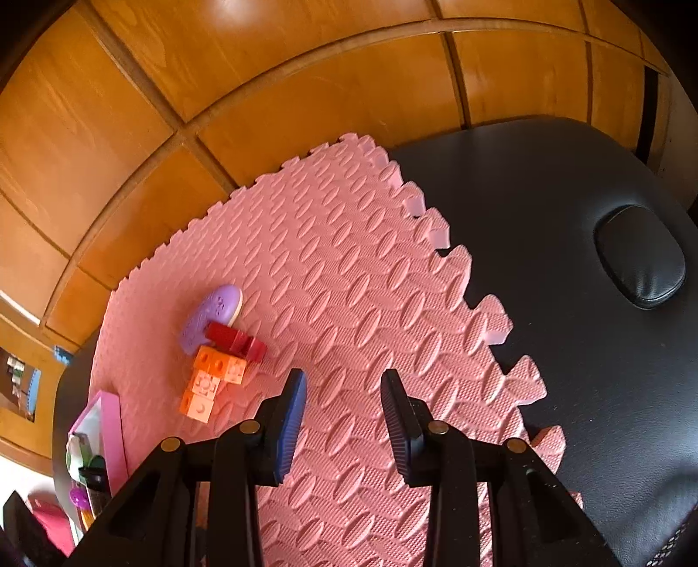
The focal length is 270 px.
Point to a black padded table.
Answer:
(589,349)

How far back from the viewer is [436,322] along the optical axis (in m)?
0.16

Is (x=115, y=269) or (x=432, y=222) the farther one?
(x=115, y=269)

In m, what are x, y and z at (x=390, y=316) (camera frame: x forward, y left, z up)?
(0.177, -0.031, -0.008)

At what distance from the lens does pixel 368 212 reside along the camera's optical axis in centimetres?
23.2

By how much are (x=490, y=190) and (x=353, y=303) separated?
0.17m

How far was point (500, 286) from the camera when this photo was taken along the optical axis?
159 mm

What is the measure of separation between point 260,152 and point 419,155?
0.723ft

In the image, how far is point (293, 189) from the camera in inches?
11.78

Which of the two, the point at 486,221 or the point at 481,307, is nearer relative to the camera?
the point at 481,307

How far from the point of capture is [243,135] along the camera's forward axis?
0.984ft

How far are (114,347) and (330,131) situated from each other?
1.537ft

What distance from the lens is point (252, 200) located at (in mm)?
324

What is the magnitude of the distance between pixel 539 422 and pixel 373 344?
116 mm

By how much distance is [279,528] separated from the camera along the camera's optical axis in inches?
4.99

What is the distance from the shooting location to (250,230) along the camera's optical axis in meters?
0.29

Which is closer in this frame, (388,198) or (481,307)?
(481,307)

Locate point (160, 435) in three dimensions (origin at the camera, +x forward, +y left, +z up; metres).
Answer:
(0.196, 0.180, -0.129)
